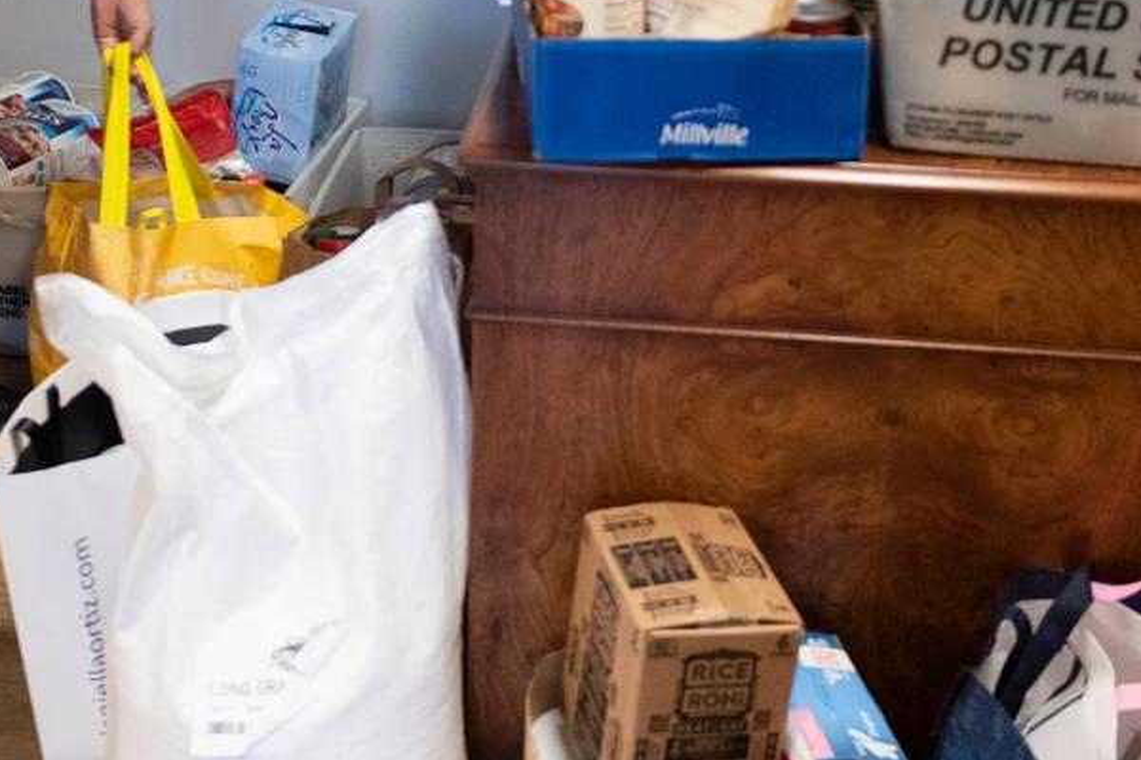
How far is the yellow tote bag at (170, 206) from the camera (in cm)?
196.6
